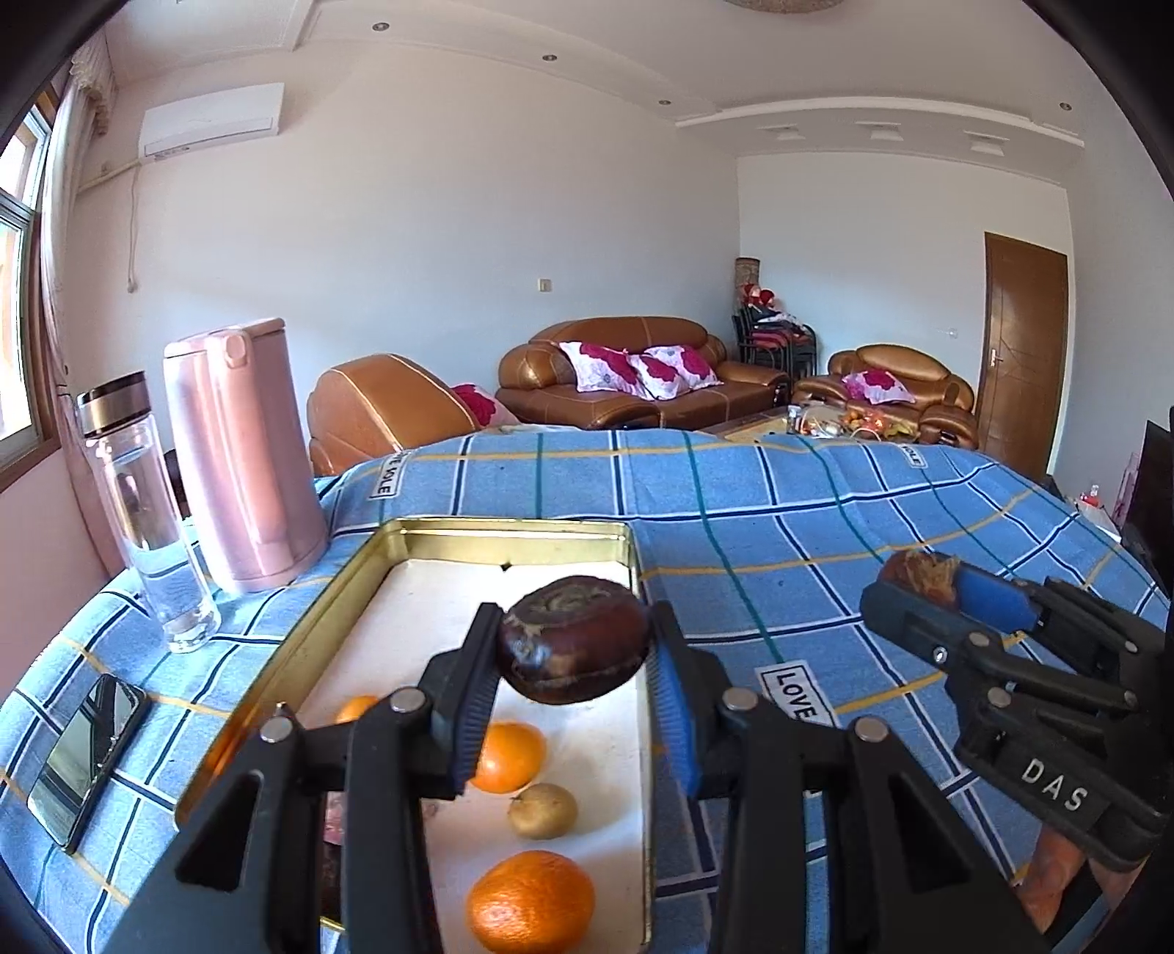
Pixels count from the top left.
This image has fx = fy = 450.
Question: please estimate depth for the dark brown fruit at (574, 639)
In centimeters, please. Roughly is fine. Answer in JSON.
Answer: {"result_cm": 10}

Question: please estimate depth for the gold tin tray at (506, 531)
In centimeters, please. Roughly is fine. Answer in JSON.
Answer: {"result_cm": 34}

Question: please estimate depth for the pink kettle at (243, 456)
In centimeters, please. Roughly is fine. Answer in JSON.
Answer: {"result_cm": 25}

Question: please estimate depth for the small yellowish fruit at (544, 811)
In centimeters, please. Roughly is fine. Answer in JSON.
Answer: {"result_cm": 15}

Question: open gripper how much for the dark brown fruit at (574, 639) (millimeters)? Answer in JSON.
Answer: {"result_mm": 37}

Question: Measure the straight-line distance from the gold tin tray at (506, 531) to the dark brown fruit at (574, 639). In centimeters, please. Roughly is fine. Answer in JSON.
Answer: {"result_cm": 25}

